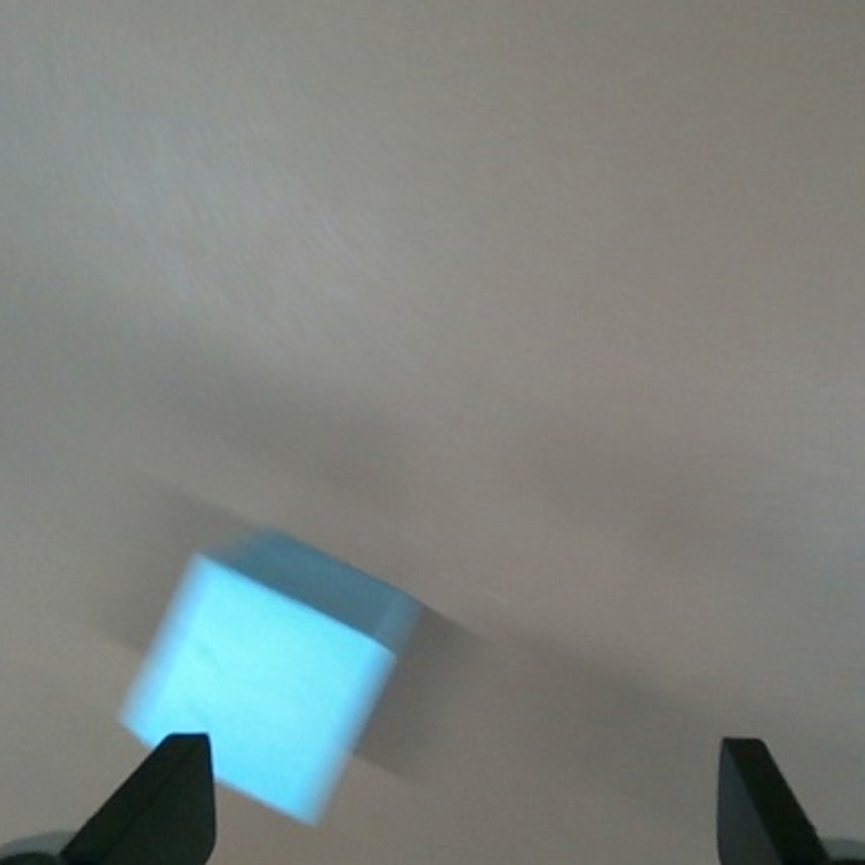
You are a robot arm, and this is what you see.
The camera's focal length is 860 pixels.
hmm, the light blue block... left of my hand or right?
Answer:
left
